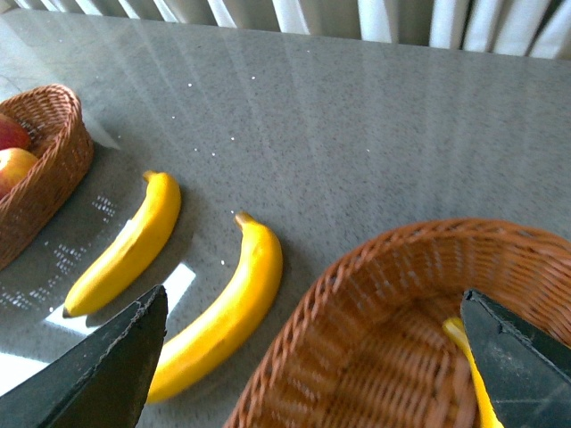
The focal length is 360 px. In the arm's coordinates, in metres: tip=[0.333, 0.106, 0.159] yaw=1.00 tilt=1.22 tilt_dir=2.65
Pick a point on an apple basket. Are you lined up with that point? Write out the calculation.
Apple basket: pixel (44, 170)
Where the gripper would land, going straight down: (351, 420)
Gap right in the picture: about -0.321 m
Gap up in the picture: about 0.249 m
Picture right, in the arm's axes = (cos(yaw), sin(yaw)) = (cos(1.00), sin(1.00)) = (0.540, 0.841)
Picture up, in the arm's axes = (-sin(yaw), cos(yaw)) = (-0.841, 0.540)
Move = gap right * picture right + gap up * picture up = -0.321 * (0.540, 0.841) + 0.249 * (-0.841, 0.540) = (-0.383, -0.136) m
New position = tip + move = (0.333, 0.106) + (-0.383, -0.136) = (-0.050, -0.030) m
Distance to move = sqrt((-0.383)^2 + (-0.136)^2) = 0.406 m
Lined up (within 0.02 m)? 0.406 >= 0.02, so no
